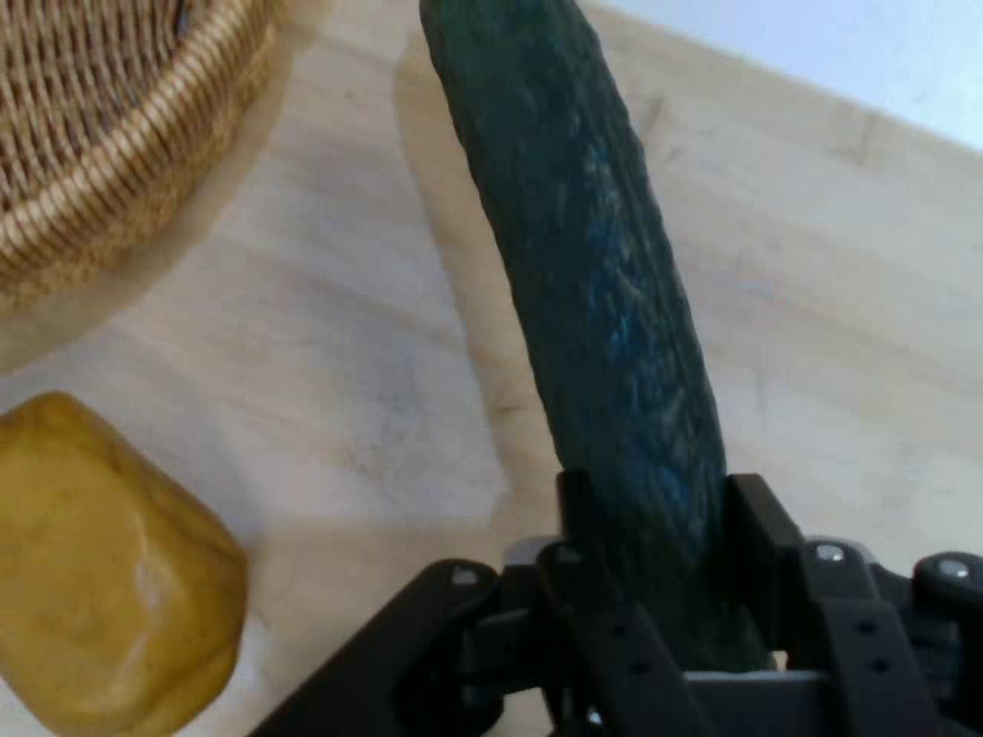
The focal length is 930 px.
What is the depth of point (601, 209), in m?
0.171
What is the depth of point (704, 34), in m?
0.292
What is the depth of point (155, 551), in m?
0.212
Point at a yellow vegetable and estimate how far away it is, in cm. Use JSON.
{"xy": [125, 576], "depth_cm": 20.8}
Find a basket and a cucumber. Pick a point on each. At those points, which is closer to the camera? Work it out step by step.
Basket: at (165, 72), depth ≈ 20.3 cm
Cucumber: at (538, 108), depth ≈ 17.4 cm
Compare the depths: 17.4 < 20.3
Closer to the camera: cucumber
